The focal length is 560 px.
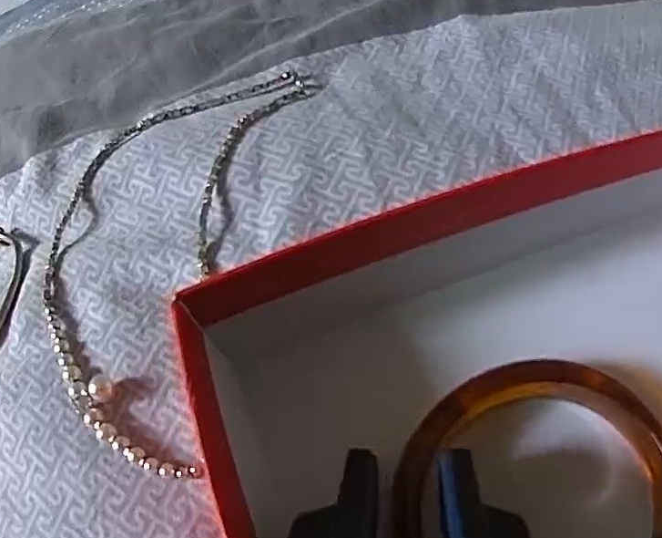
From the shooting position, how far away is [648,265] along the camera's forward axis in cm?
15.2

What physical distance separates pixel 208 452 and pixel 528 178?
0.099 metres

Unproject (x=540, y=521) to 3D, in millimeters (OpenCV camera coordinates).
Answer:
(50, 61, 119)

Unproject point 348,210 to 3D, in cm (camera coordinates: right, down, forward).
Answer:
(0.5, -1.8, 17.5)

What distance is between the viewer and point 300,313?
0.464 ft

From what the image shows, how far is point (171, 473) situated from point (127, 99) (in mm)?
168

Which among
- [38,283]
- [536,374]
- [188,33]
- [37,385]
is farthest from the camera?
[188,33]

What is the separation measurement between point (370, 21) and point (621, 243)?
0.152m

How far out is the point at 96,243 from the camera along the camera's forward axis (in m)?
0.185

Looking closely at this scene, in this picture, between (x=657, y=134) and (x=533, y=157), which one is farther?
(x=533, y=157)

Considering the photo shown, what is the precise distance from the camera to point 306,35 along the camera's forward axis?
0.780ft

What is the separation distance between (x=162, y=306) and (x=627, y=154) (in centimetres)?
14.2

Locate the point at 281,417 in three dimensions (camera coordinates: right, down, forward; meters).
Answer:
(-0.013, 0.038, 0.140)

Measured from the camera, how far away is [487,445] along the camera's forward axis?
0.431ft

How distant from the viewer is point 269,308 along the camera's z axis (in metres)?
0.137

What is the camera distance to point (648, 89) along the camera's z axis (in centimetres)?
19.5

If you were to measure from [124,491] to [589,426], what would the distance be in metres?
0.124

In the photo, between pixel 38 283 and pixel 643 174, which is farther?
pixel 38 283

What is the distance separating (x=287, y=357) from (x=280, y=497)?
37 millimetres

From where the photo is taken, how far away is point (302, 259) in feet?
0.427

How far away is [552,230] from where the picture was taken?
0.150 metres

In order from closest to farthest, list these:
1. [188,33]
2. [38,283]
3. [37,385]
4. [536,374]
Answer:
[536,374] < [37,385] < [38,283] < [188,33]

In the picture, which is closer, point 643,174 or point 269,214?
point 643,174
